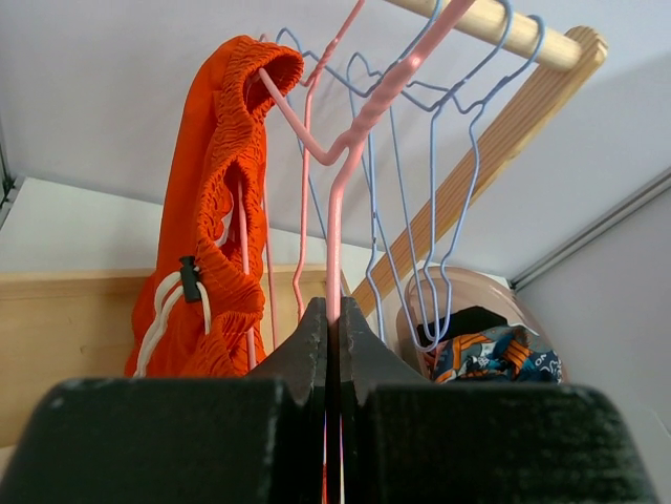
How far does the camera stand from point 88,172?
69.9 centimetres

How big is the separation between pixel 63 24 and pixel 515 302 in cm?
92.5

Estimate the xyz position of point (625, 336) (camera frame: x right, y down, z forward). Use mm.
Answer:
(652, 174, 900)

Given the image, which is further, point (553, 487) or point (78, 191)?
point (78, 191)

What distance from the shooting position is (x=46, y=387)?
0.520 m

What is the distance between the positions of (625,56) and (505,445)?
31.76 inches

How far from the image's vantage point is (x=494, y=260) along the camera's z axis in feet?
3.533

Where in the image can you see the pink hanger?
(338, 210)

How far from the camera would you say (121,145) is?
0.663m

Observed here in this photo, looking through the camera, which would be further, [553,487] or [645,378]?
[645,378]

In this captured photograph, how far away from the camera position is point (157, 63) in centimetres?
56.1

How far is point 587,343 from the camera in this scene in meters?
0.972

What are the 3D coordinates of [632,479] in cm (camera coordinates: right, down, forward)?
(2.2, 1.6, 2.9)

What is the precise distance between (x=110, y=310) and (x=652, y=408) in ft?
3.416

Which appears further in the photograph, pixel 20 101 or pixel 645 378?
pixel 645 378

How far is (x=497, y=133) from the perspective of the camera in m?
0.451

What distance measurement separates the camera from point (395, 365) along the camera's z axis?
0.084 m

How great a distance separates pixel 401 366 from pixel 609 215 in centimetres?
107.9
